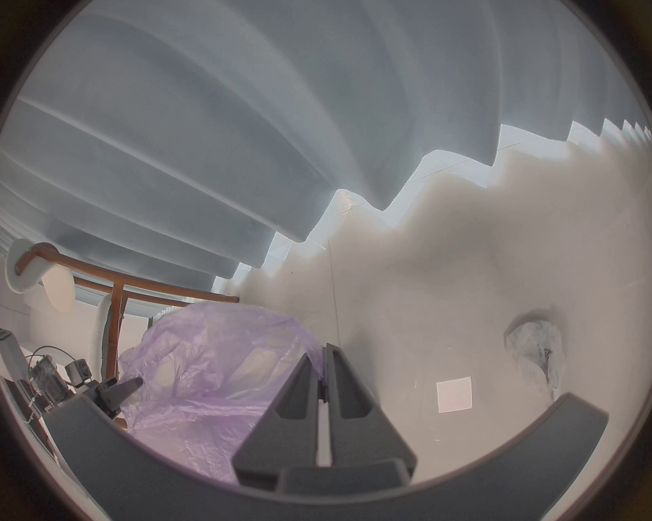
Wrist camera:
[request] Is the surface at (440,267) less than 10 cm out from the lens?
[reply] no
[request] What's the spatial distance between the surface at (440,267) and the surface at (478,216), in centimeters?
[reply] 11.5 cm
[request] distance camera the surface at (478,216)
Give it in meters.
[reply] 0.237 m
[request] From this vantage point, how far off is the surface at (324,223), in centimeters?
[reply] 44.1 cm
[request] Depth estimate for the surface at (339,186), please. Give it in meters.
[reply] 0.366 m
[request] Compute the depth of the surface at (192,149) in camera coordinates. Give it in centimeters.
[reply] 18.5 cm
